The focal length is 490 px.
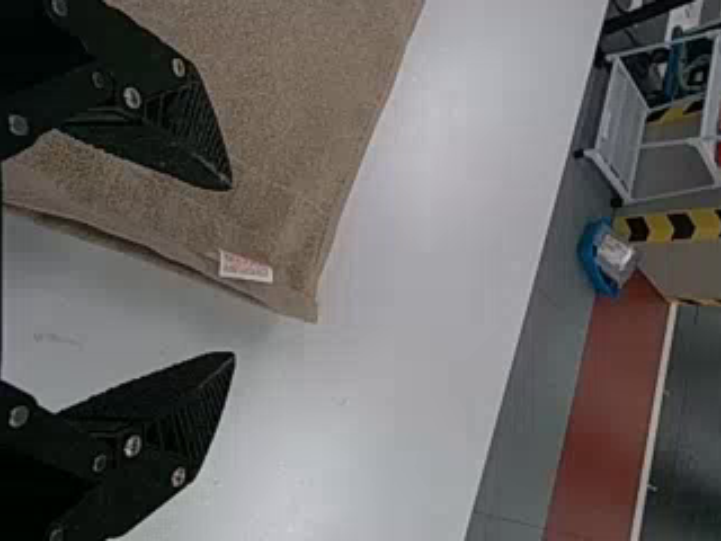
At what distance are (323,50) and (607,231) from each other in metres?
2.046

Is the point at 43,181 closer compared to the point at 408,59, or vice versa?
the point at 43,181

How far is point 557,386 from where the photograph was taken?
1903 millimetres

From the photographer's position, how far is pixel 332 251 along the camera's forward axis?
1.036ft

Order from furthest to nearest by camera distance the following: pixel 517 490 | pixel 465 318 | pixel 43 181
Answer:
1. pixel 517 490
2. pixel 465 318
3. pixel 43 181

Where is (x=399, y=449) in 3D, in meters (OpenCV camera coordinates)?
(0.028, 0.126, 0.343)

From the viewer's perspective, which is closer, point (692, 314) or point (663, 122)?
point (663, 122)

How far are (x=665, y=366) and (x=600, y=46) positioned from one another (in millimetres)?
1766

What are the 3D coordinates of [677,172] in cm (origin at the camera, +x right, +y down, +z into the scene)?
(141.3, -43.8, 203.8)

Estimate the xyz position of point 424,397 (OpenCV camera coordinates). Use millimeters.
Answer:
(48, 94, 359)

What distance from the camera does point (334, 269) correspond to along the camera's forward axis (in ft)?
1.040

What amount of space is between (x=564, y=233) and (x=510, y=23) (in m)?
1.677

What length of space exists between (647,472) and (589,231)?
1416 mm

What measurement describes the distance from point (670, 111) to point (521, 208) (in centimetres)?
234.6

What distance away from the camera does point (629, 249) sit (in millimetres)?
2001

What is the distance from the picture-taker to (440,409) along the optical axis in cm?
36.9

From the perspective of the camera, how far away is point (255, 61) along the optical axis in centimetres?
27.2

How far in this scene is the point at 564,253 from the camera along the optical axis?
195.1 cm

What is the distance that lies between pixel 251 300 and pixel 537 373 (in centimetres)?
175.6

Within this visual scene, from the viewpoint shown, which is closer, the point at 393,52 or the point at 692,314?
the point at 393,52

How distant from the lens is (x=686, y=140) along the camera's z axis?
66.45 inches

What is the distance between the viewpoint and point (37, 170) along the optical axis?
21.3 cm

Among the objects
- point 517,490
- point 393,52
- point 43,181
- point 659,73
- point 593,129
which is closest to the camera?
point 43,181
